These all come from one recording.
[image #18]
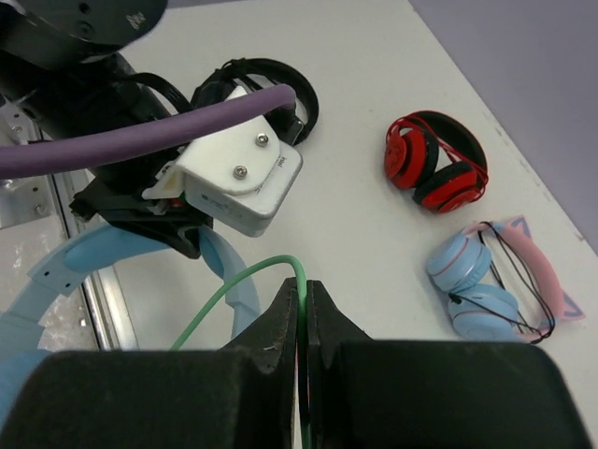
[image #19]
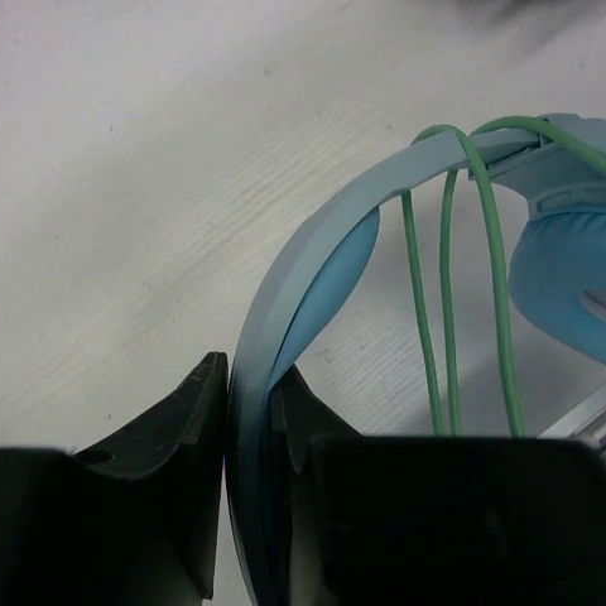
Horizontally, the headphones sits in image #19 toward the right.
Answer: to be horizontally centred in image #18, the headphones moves left.
